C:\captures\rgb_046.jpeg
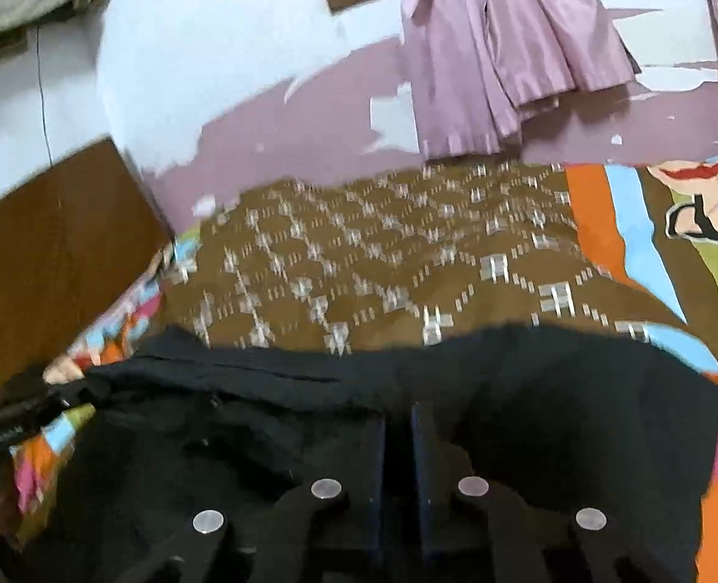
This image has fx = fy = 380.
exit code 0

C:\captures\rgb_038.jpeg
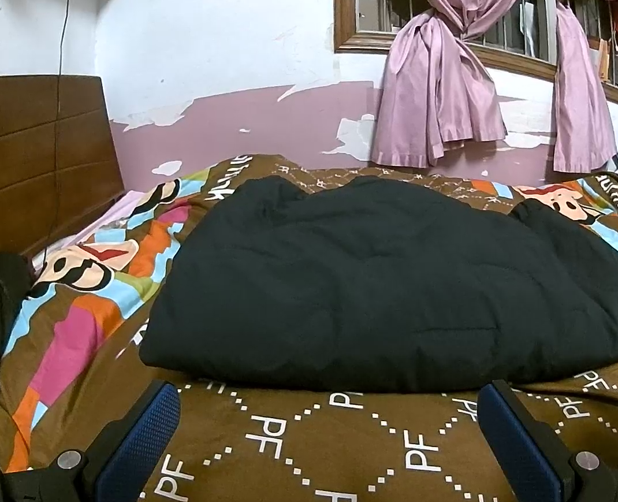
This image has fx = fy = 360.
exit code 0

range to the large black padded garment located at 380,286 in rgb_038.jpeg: 9.8 inches
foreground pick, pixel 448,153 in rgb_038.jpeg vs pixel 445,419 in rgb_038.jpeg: pixel 445,419 in rgb_038.jpeg
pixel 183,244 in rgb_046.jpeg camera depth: 33.7 inches
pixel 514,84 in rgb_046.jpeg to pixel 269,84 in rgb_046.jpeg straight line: 23.6 inches
